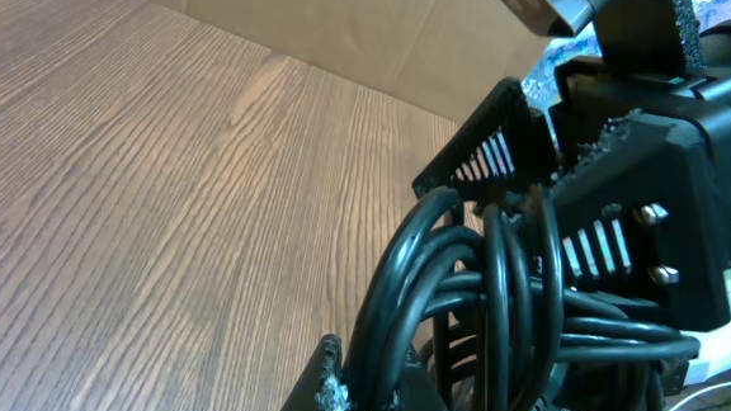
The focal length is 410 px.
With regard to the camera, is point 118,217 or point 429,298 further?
point 118,217

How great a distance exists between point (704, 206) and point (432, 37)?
2.224 feet

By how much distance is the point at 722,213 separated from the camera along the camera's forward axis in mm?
105

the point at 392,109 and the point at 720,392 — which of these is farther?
the point at 720,392

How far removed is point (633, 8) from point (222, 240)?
0.384 meters

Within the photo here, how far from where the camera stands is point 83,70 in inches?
20.46

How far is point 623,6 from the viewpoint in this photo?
14.1 centimetres

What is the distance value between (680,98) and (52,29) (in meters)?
0.695

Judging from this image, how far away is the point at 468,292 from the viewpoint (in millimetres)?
88

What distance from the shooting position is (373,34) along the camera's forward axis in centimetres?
71.6

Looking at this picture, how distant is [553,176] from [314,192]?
0.352m

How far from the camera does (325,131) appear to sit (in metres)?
0.629

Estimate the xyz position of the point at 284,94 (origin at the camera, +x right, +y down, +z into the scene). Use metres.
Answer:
(-0.127, -0.175, 0.657)

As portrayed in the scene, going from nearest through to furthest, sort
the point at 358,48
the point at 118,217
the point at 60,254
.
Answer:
the point at 60,254 < the point at 118,217 < the point at 358,48

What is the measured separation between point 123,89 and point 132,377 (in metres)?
0.373

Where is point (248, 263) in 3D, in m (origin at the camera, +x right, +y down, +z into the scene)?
(-0.117, 0.058, 0.414)

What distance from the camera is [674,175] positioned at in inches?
4.03

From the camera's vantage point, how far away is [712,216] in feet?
0.339

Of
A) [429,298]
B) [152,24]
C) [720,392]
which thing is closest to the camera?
[429,298]

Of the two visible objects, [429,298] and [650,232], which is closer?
[429,298]

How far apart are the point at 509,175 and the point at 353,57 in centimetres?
58.9

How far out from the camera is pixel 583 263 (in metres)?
0.120

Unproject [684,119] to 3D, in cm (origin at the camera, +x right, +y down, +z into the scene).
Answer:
(8.4, -2.2, 10.5)
